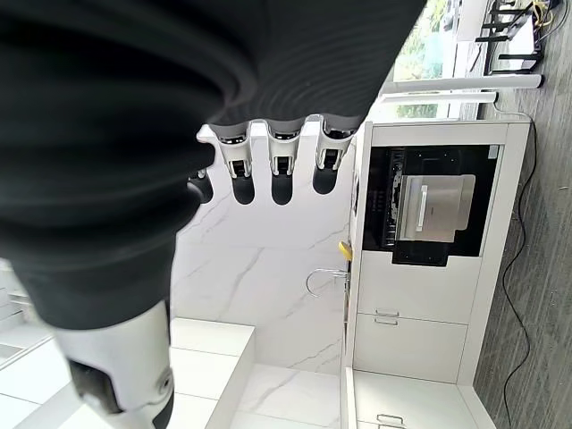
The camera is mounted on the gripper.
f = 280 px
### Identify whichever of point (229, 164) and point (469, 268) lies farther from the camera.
Point (469, 268)

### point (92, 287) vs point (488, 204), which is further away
Point (488, 204)

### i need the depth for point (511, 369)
96.7 cm

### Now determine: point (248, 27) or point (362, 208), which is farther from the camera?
Point (362, 208)

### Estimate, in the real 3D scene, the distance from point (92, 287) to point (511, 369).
134.1 cm

